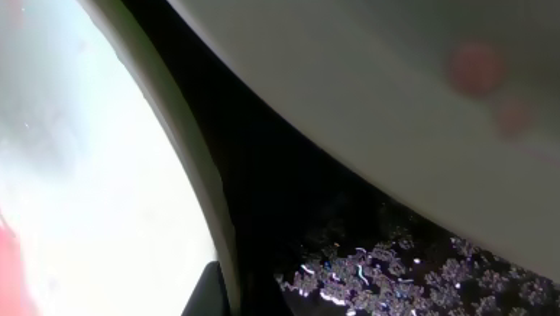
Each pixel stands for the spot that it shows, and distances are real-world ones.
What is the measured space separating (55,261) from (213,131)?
0.059 m

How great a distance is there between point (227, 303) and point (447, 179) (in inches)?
1.56

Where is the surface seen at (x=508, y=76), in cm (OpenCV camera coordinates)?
(3.2, -1.2, 7.0)

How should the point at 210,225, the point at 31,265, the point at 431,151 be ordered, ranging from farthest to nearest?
1. the point at 31,265
2. the point at 210,225
3. the point at 431,151

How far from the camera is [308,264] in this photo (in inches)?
3.93

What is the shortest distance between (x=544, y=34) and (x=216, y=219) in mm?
60

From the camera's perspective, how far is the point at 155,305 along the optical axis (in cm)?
11.0

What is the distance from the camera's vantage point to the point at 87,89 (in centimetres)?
8.8

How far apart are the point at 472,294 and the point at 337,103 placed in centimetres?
5.1

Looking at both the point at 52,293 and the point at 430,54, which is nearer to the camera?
the point at 430,54

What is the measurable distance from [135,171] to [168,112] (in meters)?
0.017

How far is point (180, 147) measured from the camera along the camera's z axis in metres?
0.087

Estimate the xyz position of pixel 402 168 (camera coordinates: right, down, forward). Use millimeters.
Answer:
(17, 1, 67)

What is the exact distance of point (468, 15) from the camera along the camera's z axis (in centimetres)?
6.9

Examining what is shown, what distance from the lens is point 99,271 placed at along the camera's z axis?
0.111 m

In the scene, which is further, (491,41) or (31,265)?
(31,265)

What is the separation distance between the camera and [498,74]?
0.231 feet

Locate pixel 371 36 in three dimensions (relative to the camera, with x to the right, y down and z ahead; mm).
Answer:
(13, -18, 70)

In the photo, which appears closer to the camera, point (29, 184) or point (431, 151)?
point (431, 151)

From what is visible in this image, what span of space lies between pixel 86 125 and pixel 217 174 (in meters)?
0.029

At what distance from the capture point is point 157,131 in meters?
0.088

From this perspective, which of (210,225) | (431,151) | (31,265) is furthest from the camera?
(31,265)

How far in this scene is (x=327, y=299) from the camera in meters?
0.103
